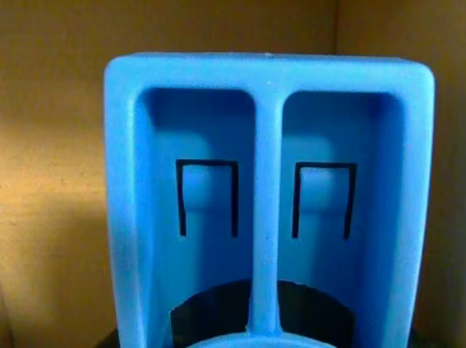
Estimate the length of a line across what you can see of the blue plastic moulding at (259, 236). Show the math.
Real size: about 4.7 cm
Endpoints: (110, 235), (422, 239)
Size in the image = sqrt((422 - 110)^2 + (239 - 235)^2) = 312 px
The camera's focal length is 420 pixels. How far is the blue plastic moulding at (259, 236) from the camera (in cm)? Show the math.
Distance = focal length * real size / size in the image = 420 * 4.7 / 312 = 6.3 cm
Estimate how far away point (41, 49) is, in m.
0.14
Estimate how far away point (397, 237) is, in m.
0.06
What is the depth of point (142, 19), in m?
0.14
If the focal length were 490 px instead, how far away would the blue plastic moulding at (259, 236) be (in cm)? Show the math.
Distance = focal length * real size / size in the image = 490 * 4.7 / 312 = 7.4 cm
